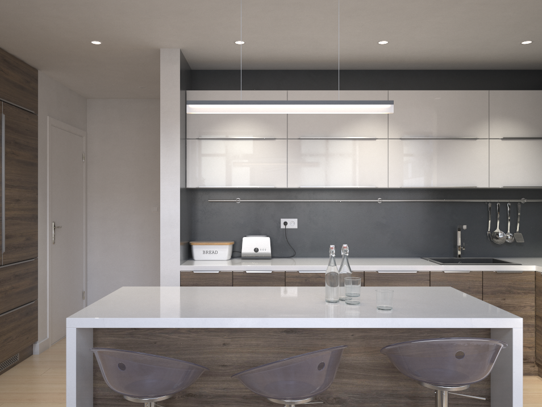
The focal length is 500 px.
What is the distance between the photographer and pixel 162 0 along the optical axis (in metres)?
2.94

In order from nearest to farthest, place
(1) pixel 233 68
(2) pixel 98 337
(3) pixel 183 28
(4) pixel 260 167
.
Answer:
(2) pixel 98 337
(3) pixel 183 28
(4) pixel 260 167
(1) pixel 233 68

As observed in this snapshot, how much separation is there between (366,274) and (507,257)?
148 cm

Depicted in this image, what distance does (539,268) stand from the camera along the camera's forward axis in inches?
149

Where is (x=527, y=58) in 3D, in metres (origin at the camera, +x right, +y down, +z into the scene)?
(2.09, -1.18, 4.13)

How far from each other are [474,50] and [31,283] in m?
4.08

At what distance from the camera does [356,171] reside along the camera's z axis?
4.12 meters

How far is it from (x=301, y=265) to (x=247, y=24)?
5.83 feet

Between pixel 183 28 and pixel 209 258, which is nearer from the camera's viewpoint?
pixel 183 28

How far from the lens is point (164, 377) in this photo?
5.99 ft

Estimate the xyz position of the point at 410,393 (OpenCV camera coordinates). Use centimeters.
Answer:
(62, 84, 223)

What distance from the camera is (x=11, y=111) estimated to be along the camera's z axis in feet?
12.9

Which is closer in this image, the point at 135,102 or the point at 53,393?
the point at 53,393

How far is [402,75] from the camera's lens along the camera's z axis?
14.6 feet

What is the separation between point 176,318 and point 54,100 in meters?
3.51

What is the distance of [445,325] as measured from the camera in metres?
2.03

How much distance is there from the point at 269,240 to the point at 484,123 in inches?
79.0

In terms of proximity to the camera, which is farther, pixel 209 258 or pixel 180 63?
pixel 209 258

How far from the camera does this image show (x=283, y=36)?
356cm

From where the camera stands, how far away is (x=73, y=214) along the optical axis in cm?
520

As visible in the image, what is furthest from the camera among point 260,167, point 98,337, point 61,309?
point 61,309

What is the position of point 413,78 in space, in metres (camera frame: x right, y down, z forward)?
(1.25, -1.10, 4.45)

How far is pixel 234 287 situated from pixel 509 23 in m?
2.48
